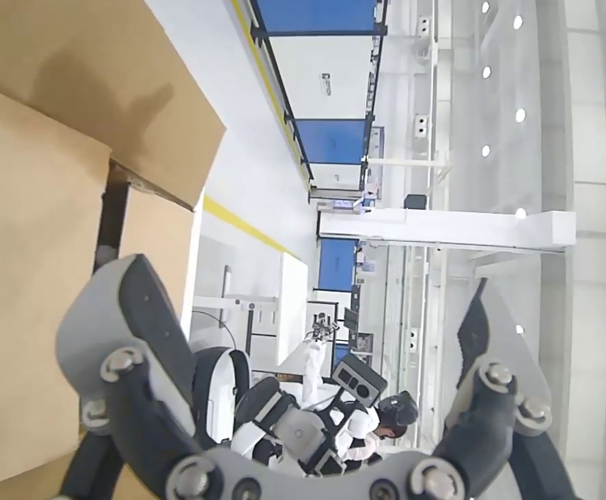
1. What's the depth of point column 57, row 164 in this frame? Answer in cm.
approx. 21.9 cm
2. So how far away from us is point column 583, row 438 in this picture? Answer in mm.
approx. 4075 mm
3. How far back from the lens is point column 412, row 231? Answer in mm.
approx. 6132 mm
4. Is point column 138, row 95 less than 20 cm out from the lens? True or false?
false
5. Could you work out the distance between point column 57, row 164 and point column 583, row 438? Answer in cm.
approx. 623.1 cm
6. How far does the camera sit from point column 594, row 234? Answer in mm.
approx. 4227 mm
